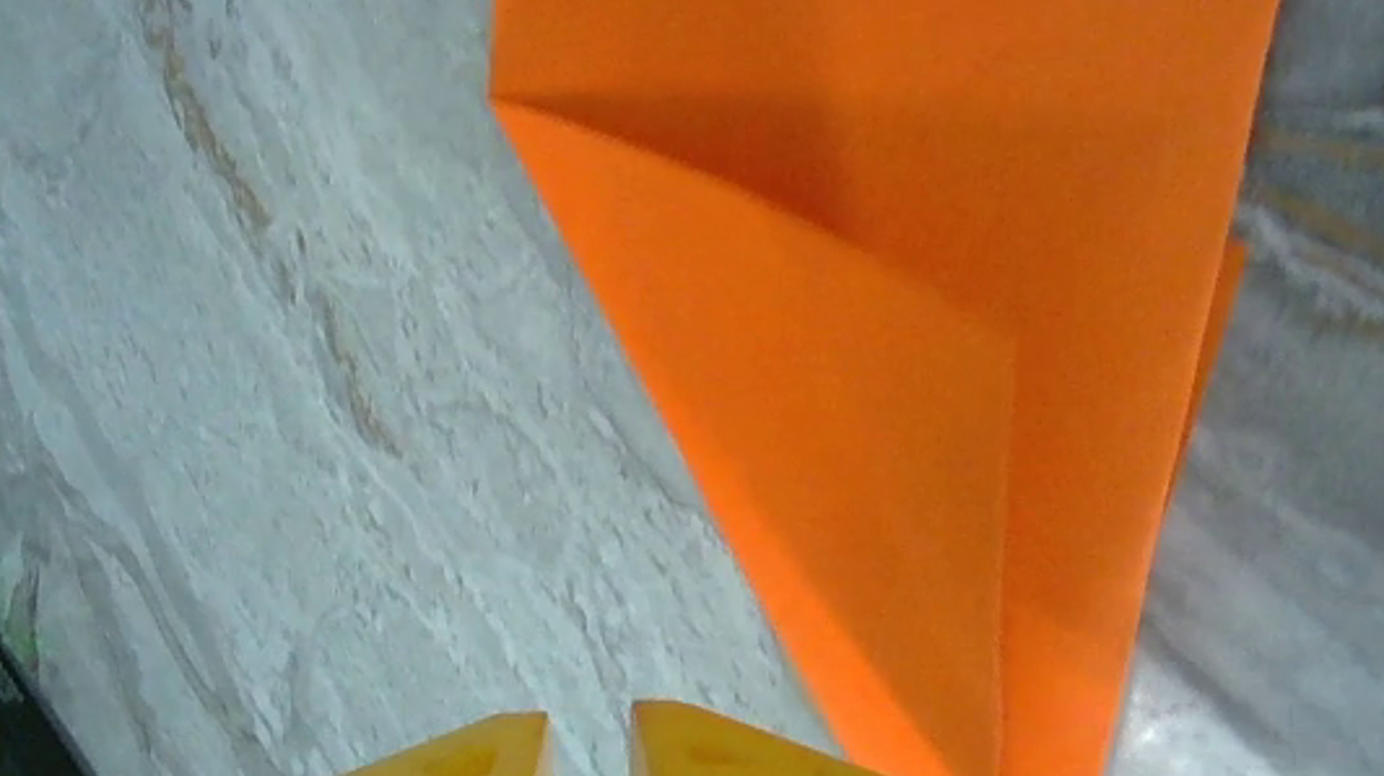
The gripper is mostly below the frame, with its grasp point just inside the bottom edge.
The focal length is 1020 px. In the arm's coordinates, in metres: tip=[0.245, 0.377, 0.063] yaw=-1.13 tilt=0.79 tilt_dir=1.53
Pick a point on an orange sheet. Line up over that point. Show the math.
Orange sheet: at (881, 40)
Going straight down, the gripper lands at: (832, 621)
Error right in the image ≈ 0.007 m
Error up in the image ≈ 0.070 m
Image right, in the arm's axes = (cos(yaw), sin(yaw)) = (cos(-1.13), sin(-1.13)) = (0.427, -0.904)
Image up, in the arm's axes = (-sin(yaw), cos(yaw)) = (0.904, 0.427)
Move = error right × image right + error up × image up = 0.007 × (0.427, -0.904) + 0.070 × (0.904, 0.427) = (0.066, 0.024) m
Target = tip + move = (0.245, 0.377) + (0.066, 0.024) = (0.311, 0.401) m
Length of the move = √(0.066² + 0.024²) = 0.070 m
Already lined up (within 0.02 m)? 0.070 ≥ 0.02, so no
